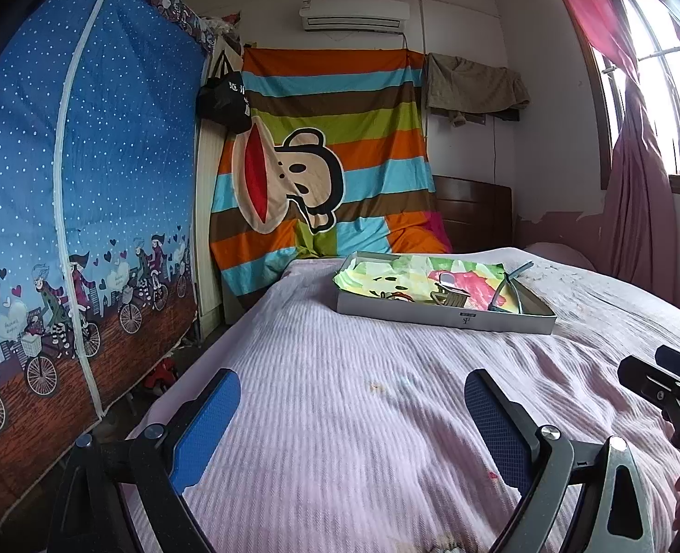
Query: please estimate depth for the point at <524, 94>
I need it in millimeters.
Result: 1386 millimeters.
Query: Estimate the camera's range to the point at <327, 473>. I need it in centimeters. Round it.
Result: 13 centimeters.
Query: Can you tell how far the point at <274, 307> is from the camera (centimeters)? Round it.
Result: 45 centimeters.
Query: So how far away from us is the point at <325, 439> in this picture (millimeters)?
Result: 158 millimeters.
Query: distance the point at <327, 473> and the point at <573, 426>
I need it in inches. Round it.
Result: 9 inches.
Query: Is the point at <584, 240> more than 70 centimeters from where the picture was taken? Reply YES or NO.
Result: YES.
